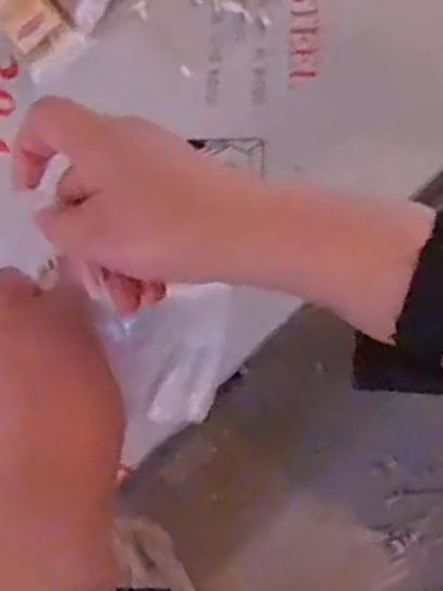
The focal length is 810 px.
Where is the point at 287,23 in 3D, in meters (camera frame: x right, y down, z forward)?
(0.058, -0.227, 0.681)

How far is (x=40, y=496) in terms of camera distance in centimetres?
36.2

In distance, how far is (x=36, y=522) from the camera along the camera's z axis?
0.35 metres

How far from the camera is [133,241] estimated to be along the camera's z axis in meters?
0.37

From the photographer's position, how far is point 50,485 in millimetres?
365

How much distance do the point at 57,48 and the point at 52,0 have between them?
39mm

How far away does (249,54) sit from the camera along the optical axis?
0.68 metres

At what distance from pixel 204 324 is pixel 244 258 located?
0.18 meters

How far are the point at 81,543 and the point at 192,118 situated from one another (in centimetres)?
42.2

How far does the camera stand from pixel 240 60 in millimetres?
683

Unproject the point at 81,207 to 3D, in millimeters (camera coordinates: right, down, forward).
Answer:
(-61, -39, 373)

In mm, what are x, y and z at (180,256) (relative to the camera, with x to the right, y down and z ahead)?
(-17, -17, 365)

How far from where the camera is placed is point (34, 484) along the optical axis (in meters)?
0.36

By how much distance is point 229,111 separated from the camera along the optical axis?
2.253 ft

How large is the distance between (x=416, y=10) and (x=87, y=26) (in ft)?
0.90

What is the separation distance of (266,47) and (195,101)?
75 millimetres

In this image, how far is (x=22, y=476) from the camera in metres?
0.37
